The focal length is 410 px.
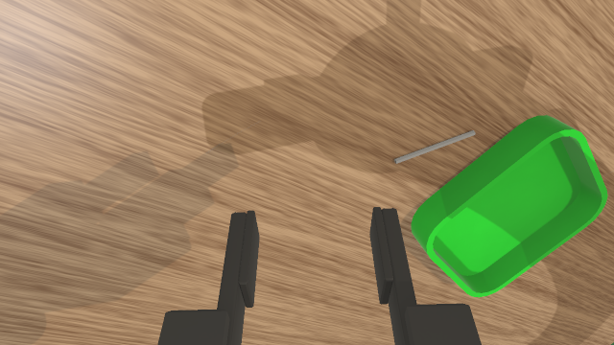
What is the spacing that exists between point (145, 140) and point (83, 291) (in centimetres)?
9.7

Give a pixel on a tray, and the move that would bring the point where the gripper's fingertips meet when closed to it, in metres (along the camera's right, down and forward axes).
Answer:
(511,206), offset (0.133, 0.007, 0.139)

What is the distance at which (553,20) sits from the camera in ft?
0.676

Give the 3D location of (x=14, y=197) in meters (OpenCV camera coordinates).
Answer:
(-0.130, 0.011, 0.180)

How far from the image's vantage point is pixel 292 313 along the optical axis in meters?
0.271

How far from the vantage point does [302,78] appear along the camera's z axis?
187 mm

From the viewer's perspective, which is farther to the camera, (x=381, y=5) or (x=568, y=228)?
(x=568, y=228)

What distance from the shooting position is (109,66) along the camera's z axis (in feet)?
0.534

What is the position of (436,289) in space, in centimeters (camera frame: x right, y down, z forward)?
(9.6, 8.7, 30.0)

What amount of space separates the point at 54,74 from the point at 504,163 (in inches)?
8.80

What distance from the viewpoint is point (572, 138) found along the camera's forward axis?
0.762 ft

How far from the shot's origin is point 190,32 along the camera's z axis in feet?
0.538

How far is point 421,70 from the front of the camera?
0.659 feet

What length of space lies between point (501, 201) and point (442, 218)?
2.25 inches

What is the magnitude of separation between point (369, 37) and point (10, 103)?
152mm

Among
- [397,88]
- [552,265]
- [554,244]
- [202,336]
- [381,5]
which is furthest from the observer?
[552,265]

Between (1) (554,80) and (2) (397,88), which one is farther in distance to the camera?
(1) (554,80)

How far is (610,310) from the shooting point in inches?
15.44
